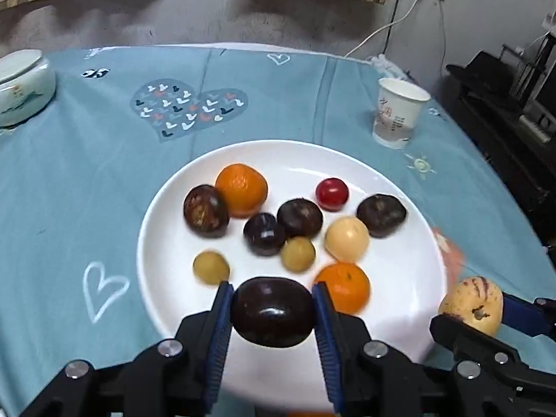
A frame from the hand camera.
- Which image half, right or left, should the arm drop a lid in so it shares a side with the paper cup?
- Right
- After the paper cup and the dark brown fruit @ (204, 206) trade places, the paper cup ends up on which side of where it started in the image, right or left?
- Left
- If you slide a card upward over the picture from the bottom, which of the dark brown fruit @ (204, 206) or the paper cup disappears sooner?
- The dark brown fruit
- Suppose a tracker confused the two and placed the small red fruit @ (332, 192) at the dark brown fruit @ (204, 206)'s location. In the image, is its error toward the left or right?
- Left
